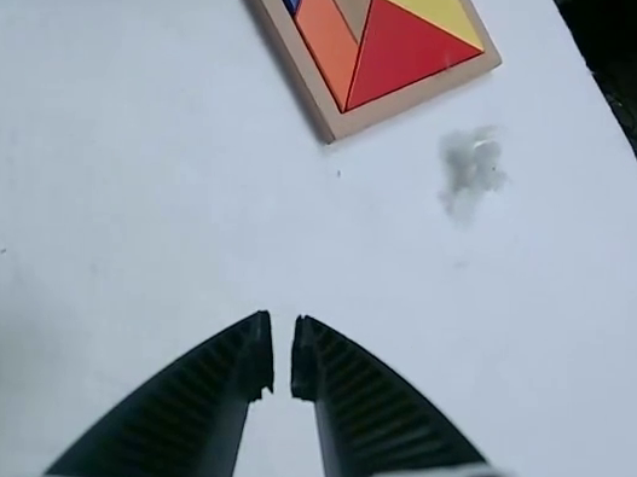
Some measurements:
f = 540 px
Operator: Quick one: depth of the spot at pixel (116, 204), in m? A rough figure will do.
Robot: 0.22
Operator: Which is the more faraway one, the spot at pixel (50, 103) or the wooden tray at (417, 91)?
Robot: wooden tray at (417, 91)
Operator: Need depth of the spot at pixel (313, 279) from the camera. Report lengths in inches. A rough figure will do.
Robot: 10
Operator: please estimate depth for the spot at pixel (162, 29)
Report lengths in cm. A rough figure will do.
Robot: 24
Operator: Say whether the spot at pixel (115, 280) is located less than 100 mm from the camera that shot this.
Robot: No.
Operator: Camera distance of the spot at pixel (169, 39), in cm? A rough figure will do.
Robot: 24
